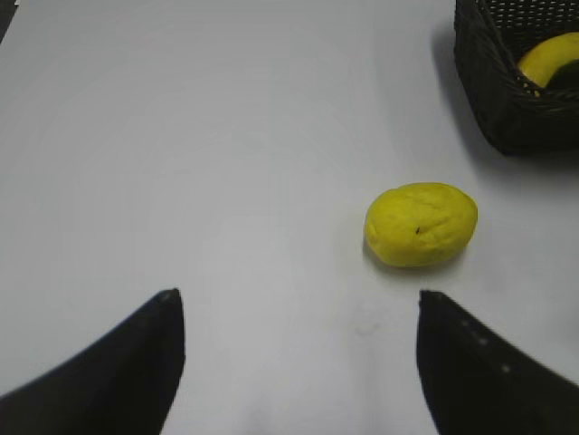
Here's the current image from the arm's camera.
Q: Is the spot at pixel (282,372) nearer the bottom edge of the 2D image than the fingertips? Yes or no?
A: Yes
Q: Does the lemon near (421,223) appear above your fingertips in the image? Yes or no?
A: Yes
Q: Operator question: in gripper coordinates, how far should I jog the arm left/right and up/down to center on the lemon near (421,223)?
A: 8.7 cm to the right, then 4.9 cm down
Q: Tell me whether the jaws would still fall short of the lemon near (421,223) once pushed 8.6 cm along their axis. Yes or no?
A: Yes
